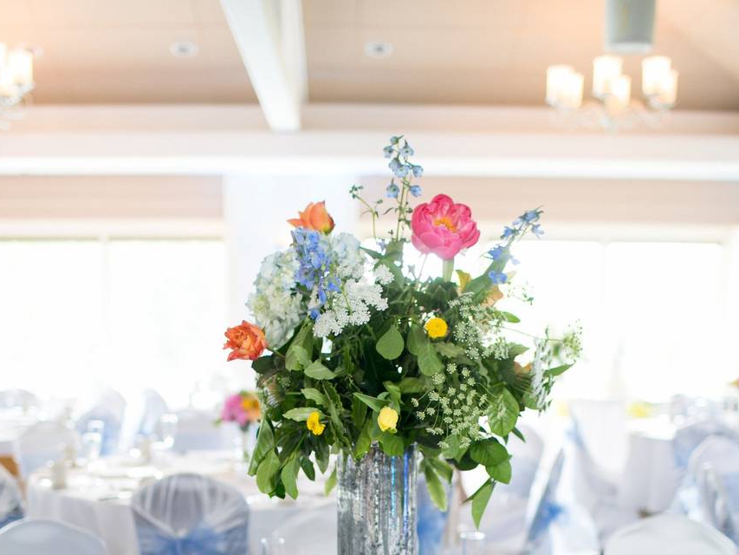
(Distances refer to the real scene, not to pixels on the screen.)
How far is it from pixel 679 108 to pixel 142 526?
5.97m

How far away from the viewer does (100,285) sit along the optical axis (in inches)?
348

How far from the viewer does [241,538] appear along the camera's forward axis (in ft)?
10.7

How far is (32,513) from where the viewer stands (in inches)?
159

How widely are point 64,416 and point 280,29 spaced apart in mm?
2847

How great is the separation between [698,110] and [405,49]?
2665mm

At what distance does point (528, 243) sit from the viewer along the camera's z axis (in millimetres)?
8010

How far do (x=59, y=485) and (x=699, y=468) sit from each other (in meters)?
2.90

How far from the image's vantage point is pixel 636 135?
7229 millimetres

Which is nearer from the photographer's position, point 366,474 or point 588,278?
point 366,474

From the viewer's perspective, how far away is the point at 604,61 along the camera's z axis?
5490 mm

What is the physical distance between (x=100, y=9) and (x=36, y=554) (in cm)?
467

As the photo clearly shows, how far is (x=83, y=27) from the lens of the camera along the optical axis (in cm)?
634

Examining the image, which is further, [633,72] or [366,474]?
[633,72]

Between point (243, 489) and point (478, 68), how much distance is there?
4235 mm

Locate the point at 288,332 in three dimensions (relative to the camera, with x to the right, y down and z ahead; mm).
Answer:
(-138, 93, 1461)

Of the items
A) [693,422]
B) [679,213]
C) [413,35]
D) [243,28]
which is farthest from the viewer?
[679,213]

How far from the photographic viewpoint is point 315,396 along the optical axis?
1.40 m

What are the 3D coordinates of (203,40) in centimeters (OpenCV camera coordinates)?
(-126, -180, 655)

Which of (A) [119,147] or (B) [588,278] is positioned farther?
(B) [588,278]

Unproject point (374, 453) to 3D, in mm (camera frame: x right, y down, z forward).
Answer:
(9, 301, 1488)

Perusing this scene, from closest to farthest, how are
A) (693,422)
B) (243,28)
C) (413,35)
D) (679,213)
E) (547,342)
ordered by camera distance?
1. (547,342)
2. (243,28)
3. (693,422)
4. (413,35)
5. (679,213)

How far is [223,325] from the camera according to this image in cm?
872
